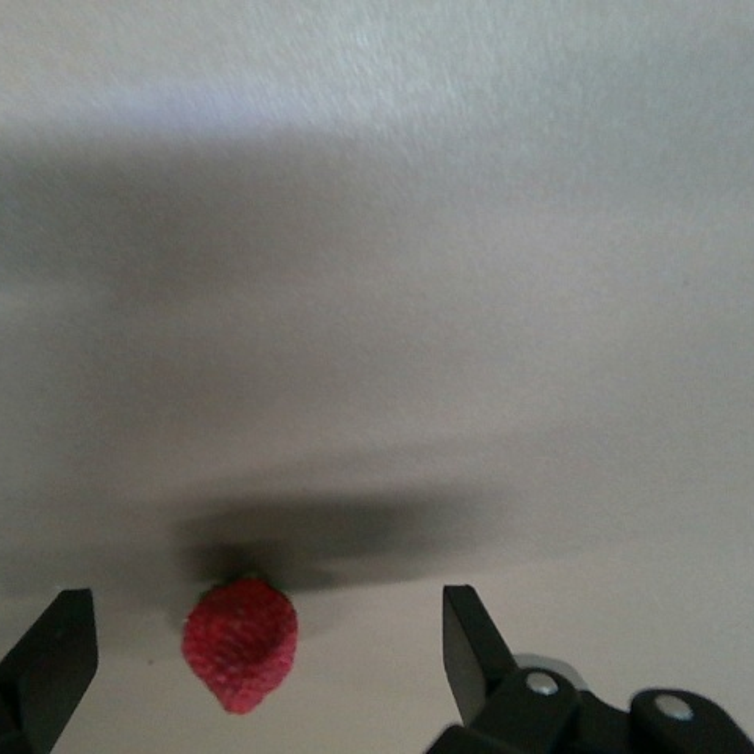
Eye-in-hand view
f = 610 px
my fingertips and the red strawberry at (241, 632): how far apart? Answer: The gap is 0.011 m.
